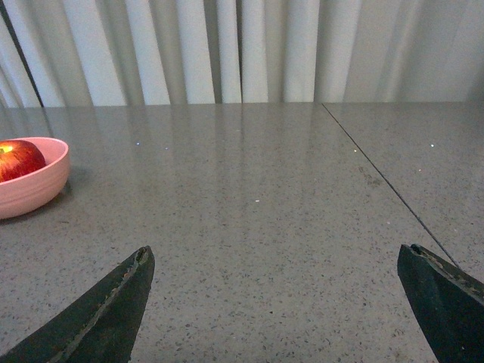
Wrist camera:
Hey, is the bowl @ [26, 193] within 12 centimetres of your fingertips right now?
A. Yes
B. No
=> B. No
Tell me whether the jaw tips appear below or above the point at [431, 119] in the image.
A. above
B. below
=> B. below
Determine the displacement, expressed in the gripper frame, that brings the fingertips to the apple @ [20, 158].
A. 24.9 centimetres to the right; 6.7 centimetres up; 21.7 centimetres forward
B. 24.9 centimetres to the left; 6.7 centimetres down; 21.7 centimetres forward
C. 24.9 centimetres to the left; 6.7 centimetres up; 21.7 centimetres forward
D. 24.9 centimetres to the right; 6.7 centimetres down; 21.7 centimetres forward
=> B. 24.9 centimetres to the left; 6.7 centimetres down; 21.7 centimetres forward
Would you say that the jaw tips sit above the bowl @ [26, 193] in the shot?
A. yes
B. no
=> B. no
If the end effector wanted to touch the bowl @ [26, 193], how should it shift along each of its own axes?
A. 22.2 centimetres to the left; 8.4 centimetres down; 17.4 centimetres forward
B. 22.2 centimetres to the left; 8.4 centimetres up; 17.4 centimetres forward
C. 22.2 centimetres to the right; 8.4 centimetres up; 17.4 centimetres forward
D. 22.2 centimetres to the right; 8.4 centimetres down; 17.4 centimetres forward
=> A. 22.2 centimetres to the left; 8.4 centimetres down; 17.4 centimetres forward
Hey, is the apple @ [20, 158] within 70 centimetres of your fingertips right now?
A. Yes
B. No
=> A. Yes
